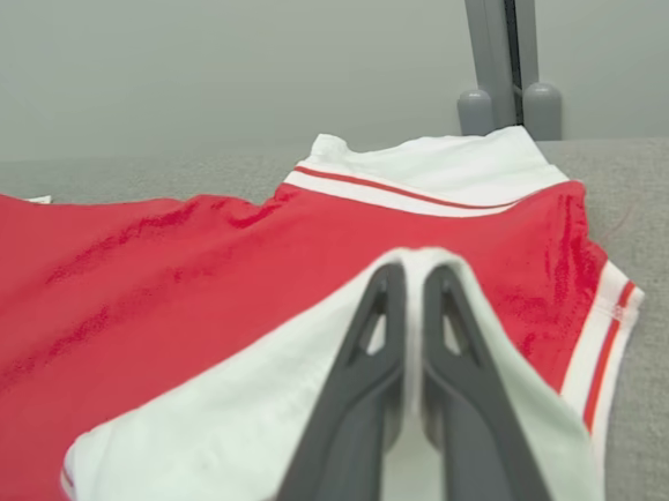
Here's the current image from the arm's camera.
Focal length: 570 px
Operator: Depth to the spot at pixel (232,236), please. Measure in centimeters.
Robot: 29.7 cm
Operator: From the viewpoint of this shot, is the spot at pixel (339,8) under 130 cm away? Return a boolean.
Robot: true
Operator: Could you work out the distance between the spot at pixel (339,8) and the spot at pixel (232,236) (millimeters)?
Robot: 369 mm
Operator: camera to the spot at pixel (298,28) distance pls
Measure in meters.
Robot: 0.608 m
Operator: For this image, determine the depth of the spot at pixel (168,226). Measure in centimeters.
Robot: 32.1 cm
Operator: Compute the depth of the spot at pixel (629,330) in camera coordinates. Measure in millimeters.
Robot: 192 mm
